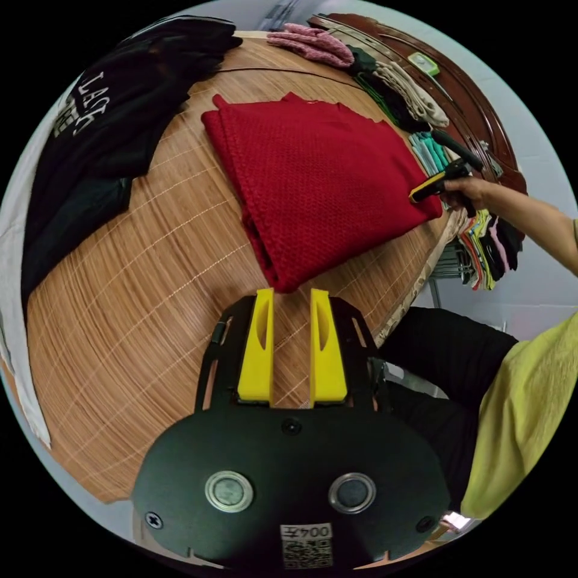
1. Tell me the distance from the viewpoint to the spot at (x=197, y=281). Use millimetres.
178 mm.
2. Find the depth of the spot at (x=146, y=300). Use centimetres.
15.4 cm.
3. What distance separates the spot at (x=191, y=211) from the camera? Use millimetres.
174 mm.
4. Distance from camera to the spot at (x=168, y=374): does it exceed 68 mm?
Yes.
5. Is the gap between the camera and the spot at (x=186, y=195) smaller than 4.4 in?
No.
